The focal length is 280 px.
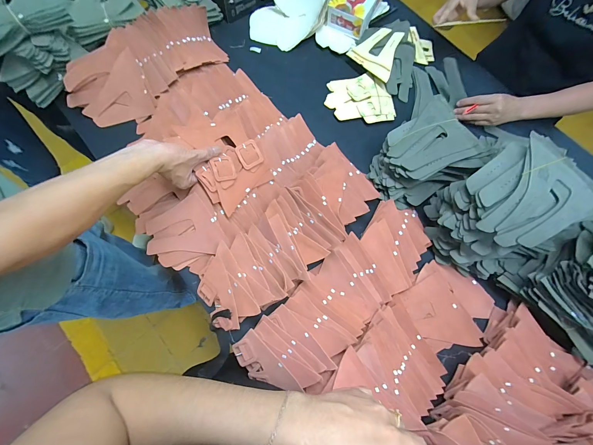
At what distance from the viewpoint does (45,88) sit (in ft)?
2.076

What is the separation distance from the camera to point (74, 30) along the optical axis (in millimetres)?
613

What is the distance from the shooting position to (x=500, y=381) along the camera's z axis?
0.501 meters

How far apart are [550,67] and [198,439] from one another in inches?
45.07

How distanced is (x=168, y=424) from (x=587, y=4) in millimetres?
1165

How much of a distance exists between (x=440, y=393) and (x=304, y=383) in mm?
264

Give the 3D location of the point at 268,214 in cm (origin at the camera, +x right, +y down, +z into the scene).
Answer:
(-5.8, -1.6, 57.5)

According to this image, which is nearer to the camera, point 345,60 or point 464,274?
point 464,274

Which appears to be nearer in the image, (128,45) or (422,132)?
(422,132)

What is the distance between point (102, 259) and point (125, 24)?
0.549m

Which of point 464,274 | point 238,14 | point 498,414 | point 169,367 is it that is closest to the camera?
point 498,414

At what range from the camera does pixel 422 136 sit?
56.8 centimetres

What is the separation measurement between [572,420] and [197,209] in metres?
0.773

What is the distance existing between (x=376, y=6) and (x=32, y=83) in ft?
2.871

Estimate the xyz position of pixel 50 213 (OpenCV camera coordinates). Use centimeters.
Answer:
(-29.7, -1.1, 33.3)

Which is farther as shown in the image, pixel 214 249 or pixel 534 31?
pixel 534 31

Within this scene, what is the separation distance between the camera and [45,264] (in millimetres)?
457

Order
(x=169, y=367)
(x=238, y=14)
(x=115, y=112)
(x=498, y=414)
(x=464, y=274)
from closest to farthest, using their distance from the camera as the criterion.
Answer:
1. (x=498, y=414)
2. (x=464, y=274)
3. (x=115, y=112)
4. (x=238, y=14)
5. (x=169, y=367)

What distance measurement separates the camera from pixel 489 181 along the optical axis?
0.456 meters

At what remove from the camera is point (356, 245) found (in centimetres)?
58.6

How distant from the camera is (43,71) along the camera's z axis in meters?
0.598

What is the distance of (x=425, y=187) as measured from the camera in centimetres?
61.8

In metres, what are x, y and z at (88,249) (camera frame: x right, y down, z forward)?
(-0.406, 0.053, 0.538)
